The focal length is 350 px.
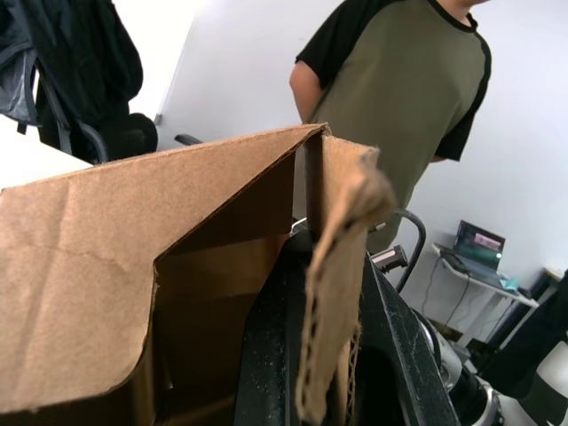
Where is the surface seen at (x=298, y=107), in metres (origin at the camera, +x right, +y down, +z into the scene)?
(0.039, -0.273, 0.924)

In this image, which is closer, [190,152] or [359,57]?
[190,152]

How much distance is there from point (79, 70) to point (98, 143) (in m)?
0.203

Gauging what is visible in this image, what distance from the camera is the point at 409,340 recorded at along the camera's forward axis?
63mm

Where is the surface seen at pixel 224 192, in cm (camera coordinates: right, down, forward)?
(-1.0, -0.3, 5.9)

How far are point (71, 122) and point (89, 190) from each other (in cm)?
106.5

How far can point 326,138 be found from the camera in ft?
0.212

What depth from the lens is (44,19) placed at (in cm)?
83.0

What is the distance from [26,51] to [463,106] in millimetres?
1073

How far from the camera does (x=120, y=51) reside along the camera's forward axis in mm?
1096

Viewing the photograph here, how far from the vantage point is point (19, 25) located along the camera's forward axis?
2.586 feet

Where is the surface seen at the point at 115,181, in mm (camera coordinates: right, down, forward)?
(-30, -5, 61)

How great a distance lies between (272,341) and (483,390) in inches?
12.76

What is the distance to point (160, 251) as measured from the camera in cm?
5.6

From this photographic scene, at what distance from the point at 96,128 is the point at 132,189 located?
1109mm

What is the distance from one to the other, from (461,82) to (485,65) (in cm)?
9.3

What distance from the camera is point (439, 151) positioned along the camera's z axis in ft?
3.057

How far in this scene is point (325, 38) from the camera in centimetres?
84.3

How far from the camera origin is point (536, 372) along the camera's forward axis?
1.053 feet

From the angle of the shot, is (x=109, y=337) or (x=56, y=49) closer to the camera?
(x=109, y=337)

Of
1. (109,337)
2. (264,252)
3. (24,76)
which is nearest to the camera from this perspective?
(109,337)

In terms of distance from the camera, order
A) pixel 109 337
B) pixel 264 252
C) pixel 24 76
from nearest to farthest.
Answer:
pixel 109 337
pixel 264 252
pixel 24 76

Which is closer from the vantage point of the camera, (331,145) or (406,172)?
(331,145)
